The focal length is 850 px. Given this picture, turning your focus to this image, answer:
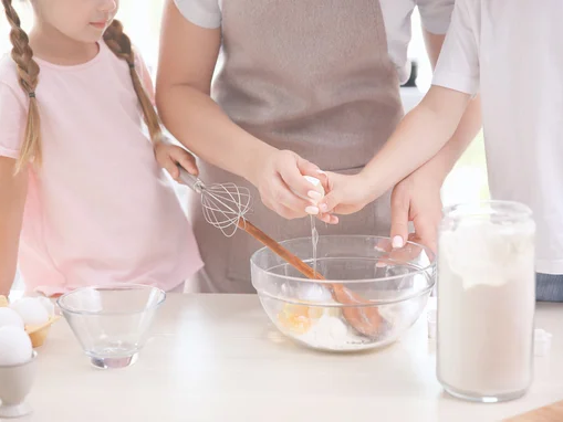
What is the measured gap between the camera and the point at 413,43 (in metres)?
2.97

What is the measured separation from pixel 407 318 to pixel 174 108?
0.59 m

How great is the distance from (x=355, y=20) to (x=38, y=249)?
665 mm

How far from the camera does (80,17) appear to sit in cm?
137

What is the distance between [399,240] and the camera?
118 cm

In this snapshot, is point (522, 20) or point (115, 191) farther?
point (115, 191)

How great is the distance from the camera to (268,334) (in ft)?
3.76

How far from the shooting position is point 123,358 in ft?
3.38

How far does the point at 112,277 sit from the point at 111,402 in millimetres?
522

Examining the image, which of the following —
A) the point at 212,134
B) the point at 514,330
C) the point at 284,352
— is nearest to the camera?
the point at 514,330

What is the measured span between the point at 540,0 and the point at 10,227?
2.88 feet

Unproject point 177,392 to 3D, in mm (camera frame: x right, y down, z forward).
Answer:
(-118, 206, 960)

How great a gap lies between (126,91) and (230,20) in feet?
0.76

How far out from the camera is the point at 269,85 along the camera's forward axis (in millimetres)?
1441

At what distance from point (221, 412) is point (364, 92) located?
71 cm

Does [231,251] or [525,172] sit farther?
[231,251]

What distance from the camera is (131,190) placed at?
146 cm

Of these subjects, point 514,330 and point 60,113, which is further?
point 60,113

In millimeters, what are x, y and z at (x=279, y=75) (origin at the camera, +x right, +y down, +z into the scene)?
(-4, -228, 1428)

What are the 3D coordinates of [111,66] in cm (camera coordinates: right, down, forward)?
(-30, -25, 149)

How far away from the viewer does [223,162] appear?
1347 mm

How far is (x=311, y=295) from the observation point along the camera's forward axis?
105 centimetres

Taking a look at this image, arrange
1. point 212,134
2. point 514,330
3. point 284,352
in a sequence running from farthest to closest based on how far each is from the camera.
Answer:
1. point 212,134
2. point 284,352
3. point 514,330
